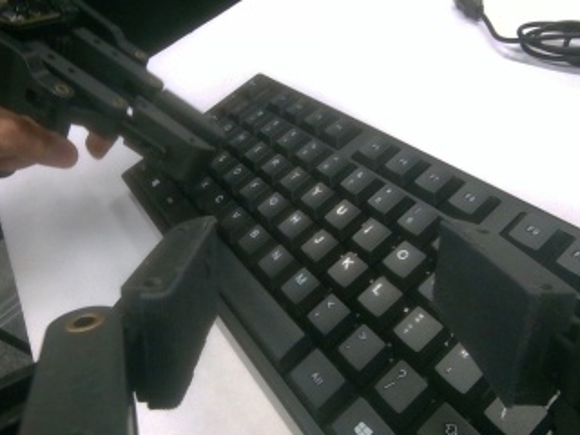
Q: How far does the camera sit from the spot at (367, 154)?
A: About 20.5 cm.
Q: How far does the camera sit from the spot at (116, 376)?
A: About 5.4 cm.
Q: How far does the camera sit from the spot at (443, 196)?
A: About 17.7 cm.
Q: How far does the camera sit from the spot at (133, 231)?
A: About 25.5 cm.
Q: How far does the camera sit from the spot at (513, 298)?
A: About 7.1 cm.
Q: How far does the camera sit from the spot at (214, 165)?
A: About 24.0 cm.
